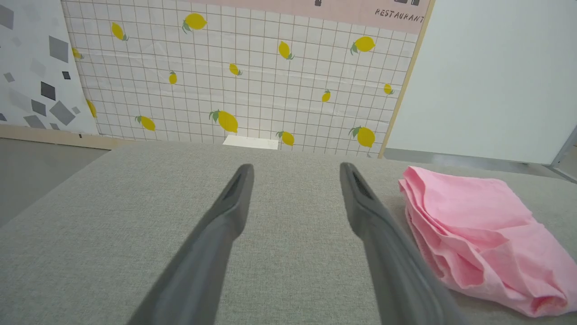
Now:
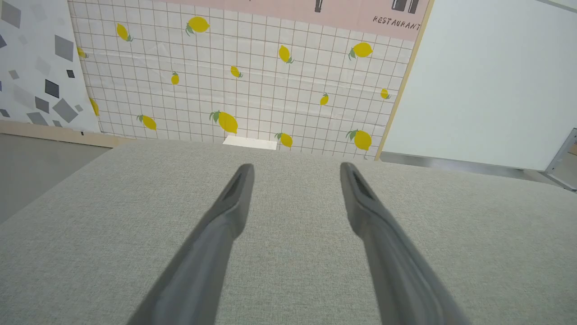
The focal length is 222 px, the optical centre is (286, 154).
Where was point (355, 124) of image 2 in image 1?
[358, 121]
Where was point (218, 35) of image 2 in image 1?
[216, 32]
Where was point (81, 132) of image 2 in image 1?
[79, 135]
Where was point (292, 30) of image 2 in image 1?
[292, 25]
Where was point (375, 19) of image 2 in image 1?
[377, 11]
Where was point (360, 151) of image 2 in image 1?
[364, 149]
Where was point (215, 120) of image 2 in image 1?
[215, 119]
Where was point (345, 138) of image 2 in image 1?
[347, 136]
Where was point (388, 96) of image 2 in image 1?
[392, 92]
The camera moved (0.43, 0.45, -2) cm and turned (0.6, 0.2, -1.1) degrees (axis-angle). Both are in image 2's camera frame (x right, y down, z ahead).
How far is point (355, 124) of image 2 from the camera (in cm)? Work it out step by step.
Same point in image 1: (358, 121)
Lens distortion: small
Corrected for the turn = (358, 121) rotated by (-0.6, -0.2, 1.1) degrees = (358, 125)
Parallax in x = 358 - 355 = 3 px, too small to triangulate
Estimated depth ≈ 95.4 cm
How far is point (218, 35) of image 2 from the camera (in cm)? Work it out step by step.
Same point in image 1: (216, 32)
Lens distortion: small
Corrected for the turn = (216, 32) rotated by (-0.6, -0.2, 1.1) degrees = (218, 34)
Parallax in y = 34 - 35 = -1 px, too small to triangulate
Estimated depth ≈ 80.1 cm
